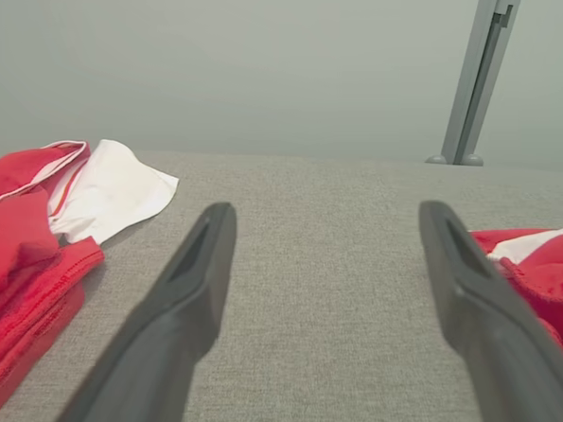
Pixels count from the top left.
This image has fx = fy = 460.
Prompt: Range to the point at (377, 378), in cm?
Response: 25.7 cm

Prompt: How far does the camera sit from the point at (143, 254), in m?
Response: 0.343 m

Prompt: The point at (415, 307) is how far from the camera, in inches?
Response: 11.8 in

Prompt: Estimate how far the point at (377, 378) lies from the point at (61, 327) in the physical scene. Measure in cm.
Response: 18.3 cm

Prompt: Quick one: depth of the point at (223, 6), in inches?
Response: 26.7 in

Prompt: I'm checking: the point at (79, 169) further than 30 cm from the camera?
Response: yes

